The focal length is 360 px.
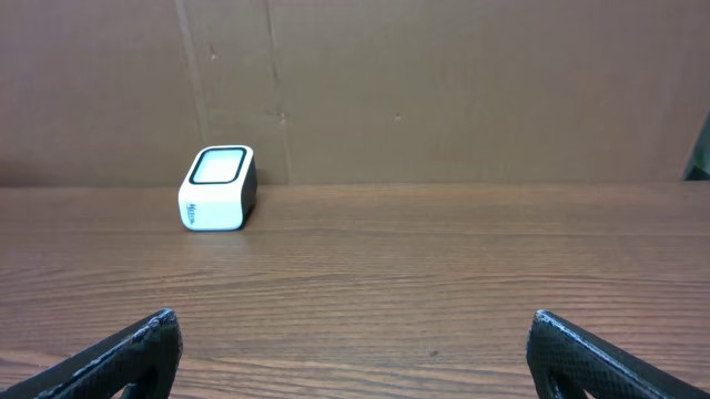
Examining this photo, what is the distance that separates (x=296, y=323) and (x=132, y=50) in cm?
53.3

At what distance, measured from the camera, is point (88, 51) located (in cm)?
59.2

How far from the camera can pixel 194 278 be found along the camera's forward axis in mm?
416

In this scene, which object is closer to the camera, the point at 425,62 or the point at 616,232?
the point at 616,232

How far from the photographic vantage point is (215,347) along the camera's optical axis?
325mm

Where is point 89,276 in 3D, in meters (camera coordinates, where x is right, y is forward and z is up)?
(-0.317, 0.430, -0.095)

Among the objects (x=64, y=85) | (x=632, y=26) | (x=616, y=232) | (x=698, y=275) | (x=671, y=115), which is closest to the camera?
(x=698, y=275)

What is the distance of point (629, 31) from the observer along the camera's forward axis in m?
0.523

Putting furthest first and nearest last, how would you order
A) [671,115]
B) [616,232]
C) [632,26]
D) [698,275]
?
[671,115] > [632,26] > [616,232] > [698,275]

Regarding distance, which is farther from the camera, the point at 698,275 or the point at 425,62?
the point at 425,62

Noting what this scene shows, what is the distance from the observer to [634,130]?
0.580m

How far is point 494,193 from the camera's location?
59.1 cm

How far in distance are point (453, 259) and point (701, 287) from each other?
0.819 feet

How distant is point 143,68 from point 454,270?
1.920 ft

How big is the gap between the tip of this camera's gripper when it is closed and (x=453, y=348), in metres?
0.255

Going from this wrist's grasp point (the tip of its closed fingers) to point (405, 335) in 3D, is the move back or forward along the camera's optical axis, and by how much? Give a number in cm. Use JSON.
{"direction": "forward", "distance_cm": 23.3}

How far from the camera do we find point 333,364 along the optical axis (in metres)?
0.303

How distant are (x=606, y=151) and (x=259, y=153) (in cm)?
59.5

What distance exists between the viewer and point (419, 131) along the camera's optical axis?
607 mm

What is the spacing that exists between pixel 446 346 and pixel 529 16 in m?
0.482

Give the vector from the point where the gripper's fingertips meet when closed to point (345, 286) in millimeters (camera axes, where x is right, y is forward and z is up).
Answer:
(-7, 300, -62)

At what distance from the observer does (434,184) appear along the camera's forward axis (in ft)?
2.078

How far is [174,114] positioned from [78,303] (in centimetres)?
35.4

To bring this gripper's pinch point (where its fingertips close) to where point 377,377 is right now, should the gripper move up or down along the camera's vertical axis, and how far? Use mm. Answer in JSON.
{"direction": "down", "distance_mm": 110}

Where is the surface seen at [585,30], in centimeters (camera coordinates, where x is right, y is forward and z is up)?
(34.4, 52.6, 24.7)

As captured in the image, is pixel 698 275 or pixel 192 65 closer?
pixel 698 275

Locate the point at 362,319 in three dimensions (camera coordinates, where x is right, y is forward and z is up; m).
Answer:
(0.010, 0.349, -0.118)
